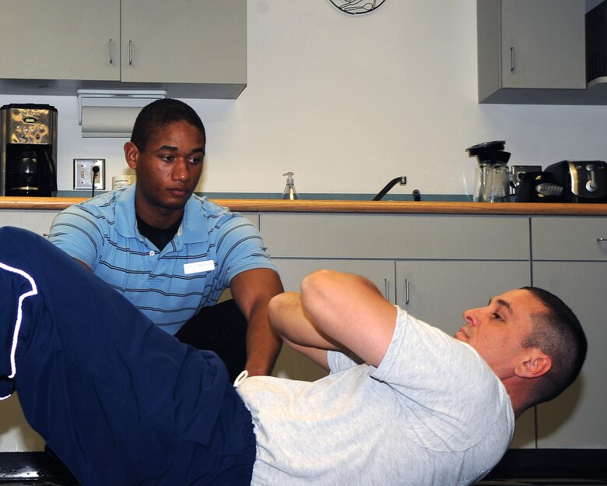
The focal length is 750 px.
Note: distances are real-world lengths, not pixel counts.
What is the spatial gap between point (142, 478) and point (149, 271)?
931 mm

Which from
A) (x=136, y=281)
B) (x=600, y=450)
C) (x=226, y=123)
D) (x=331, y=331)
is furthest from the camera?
(x=226, y=123)

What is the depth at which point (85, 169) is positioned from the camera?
12.0ft

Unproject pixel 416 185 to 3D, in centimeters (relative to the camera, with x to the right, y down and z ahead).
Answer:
(58, -29, 385)

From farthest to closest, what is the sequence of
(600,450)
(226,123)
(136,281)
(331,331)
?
(226,123)
(600,450)
(136,281)
(331,331)

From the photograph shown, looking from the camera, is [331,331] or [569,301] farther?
[569,301]

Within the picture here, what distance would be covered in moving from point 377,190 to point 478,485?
5.45 feet

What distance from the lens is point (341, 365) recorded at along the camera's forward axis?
1.55 meters

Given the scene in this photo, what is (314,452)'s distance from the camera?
1.29m

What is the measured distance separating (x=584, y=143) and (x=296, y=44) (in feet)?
5.26

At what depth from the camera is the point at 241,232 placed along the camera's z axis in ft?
7.22

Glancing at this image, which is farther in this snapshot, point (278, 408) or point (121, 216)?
point (121, 216)

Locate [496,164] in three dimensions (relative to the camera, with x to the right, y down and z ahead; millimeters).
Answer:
(937, -381, 3672)

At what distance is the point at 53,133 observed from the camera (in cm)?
341

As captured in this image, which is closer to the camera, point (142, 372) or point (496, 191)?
point (142, 372)

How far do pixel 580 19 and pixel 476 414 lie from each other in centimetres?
294

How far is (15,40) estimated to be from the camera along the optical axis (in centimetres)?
331

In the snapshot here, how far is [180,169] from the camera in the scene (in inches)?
86.4

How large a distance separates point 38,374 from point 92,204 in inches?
39.4

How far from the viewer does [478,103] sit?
3.90 m

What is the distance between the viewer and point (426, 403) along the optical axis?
124 cm

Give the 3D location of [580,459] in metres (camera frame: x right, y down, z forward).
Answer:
(1.15, 0.90, 3.13)

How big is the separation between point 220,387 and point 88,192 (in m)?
2.52
